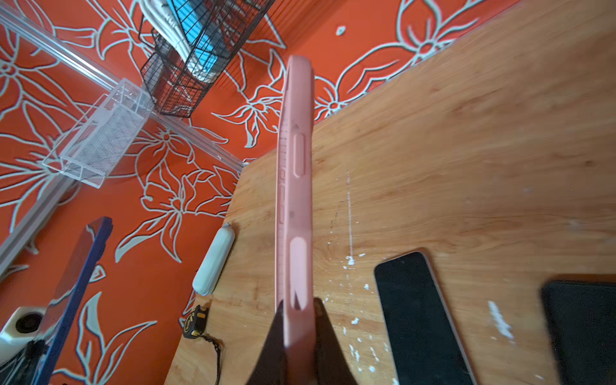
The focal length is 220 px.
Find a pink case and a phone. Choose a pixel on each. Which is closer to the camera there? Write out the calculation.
Pink case: at (289, 270), depth ≈ 7.0 cm
Phone: at (431, 360), depth ≈ 21.6 cm
Compare the depths: 7.0 < 21.6
Answer: pink case
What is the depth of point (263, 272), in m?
0.487
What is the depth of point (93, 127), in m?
0.515
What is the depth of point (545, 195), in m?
0.214
